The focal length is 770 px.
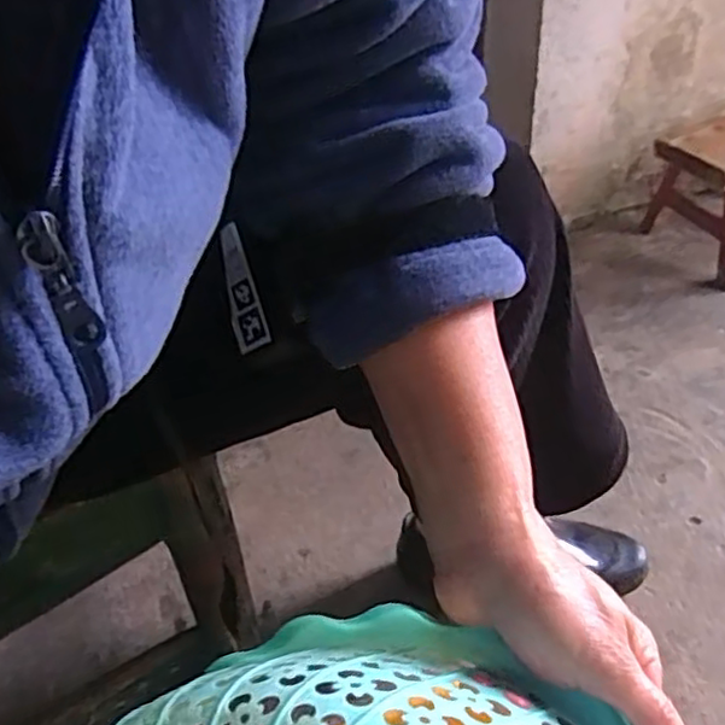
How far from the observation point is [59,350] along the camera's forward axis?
207mm

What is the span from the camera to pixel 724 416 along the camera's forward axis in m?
0.896

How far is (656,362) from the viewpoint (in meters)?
0.982

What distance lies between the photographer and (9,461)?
8.41 inches

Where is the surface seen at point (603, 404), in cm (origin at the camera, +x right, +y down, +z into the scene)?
(18.7, 3.6, 58.1)

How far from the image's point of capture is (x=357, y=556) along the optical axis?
782mm

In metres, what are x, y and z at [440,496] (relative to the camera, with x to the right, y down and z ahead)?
(0.034, 0.059, 0.318)

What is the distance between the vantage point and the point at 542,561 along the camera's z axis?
292 millimetres

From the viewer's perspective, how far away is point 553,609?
0.279 meters

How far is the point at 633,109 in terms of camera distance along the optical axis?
1.127m

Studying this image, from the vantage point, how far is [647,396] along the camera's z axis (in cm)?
95.1
